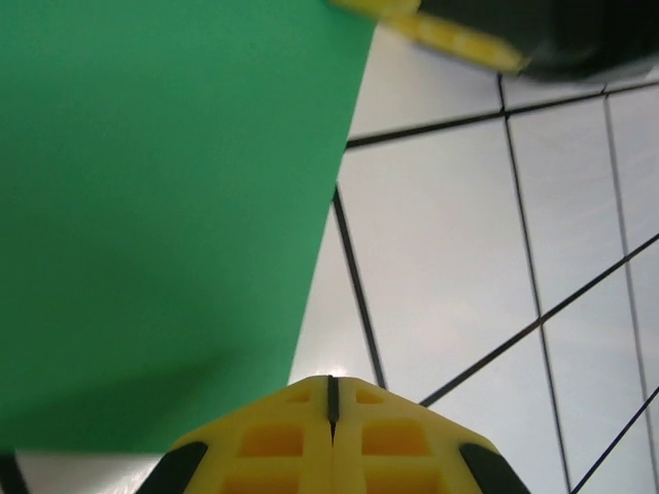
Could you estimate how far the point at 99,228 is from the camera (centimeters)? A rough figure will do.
10
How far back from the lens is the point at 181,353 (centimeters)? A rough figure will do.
11
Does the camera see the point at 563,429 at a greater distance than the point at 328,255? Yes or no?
yes
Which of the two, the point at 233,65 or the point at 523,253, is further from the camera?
point at 523,253
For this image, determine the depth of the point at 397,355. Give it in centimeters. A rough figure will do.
15
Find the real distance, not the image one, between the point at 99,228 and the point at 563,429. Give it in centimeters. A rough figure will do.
23
